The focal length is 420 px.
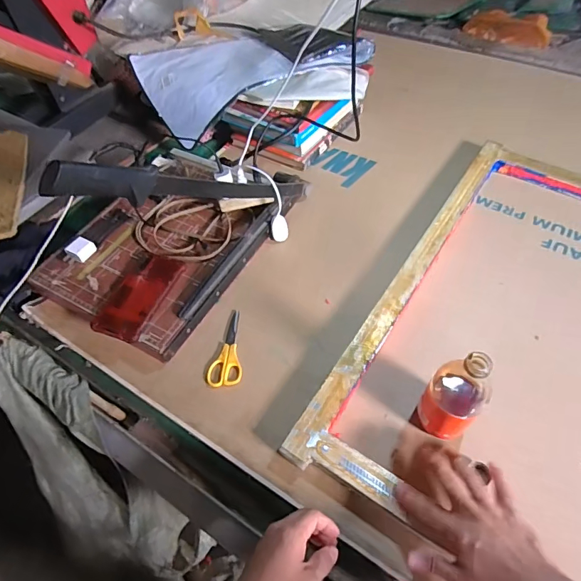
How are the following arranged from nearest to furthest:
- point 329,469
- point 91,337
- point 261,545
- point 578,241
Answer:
point 261,545 → point 329,469 → point 91,337 → point 578,241

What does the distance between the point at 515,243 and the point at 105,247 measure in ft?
2.400

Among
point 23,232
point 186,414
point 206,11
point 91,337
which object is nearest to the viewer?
point 186,414

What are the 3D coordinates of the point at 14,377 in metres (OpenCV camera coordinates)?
(-0.435, 0.136, 0.660)

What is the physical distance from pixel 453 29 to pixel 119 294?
1797mm

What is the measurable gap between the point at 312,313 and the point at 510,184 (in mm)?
493

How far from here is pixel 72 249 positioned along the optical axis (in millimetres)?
724

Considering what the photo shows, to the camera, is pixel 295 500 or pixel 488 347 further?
pixel 488 347

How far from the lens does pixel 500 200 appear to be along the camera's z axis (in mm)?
813

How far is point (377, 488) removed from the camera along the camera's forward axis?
0.502m

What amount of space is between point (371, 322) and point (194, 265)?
0.307m

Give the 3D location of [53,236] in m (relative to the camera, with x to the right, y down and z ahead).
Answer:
(-0.413, -0.095, 0.729)

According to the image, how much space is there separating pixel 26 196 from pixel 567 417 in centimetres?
90.5

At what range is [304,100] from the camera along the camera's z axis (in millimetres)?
857

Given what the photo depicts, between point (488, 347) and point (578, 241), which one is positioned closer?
point (488, 347)

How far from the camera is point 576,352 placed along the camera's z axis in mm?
622

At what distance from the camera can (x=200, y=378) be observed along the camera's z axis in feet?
2.042

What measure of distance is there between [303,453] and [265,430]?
0.074 m

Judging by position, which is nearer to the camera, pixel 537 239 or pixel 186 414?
pixel 186 414

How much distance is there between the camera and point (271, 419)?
0.588 m

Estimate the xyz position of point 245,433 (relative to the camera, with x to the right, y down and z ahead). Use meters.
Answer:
(-0.063, 0.198, 0.581)

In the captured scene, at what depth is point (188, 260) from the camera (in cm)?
70.9

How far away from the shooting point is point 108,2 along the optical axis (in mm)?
1187
